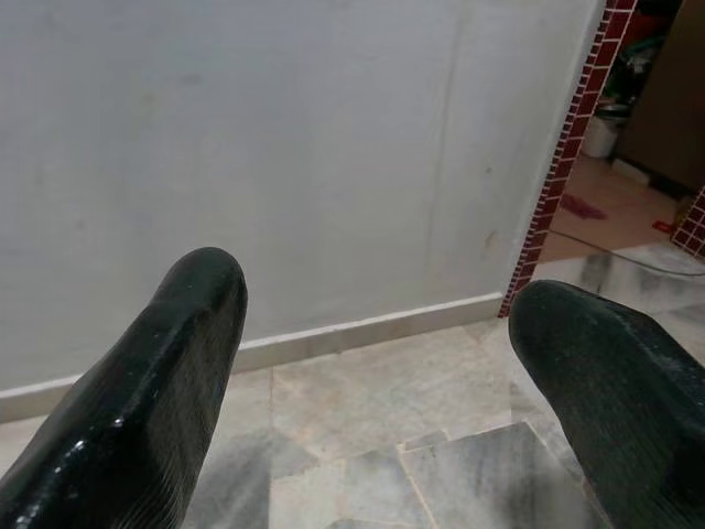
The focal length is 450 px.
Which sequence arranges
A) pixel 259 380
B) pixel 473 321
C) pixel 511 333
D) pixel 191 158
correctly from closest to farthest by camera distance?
pixel 511 333
pixel 191 158
pixel 259 380
pixel 473 321

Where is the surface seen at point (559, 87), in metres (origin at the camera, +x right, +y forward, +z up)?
(0.430, 0.957, 0.373)

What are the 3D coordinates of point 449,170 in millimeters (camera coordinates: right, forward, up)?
(202, 982, 201)

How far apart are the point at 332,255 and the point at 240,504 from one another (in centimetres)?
53.5

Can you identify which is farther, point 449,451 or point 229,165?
point 449,451

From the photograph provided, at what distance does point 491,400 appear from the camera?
3.578 ft

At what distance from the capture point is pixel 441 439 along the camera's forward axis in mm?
1002

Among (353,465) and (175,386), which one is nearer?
(175,386)

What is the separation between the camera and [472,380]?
1.14m

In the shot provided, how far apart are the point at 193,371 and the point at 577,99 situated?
1086 mm

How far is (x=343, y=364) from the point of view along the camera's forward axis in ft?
3.79

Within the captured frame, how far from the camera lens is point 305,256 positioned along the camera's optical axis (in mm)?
986

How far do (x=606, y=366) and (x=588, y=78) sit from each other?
104.9cm

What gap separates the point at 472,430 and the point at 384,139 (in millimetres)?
674

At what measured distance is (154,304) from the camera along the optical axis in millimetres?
75

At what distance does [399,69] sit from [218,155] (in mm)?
368

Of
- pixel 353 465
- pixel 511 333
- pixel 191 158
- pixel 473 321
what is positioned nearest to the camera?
pixel 511 333

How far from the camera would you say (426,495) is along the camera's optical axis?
90.4 cm

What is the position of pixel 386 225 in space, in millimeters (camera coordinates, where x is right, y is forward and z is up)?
(64, 1011, 83)

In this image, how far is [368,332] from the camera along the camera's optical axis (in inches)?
46.39

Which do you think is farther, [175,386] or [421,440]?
[421,440]

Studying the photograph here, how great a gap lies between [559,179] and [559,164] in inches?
1.60

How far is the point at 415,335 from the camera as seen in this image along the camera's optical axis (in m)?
1.25
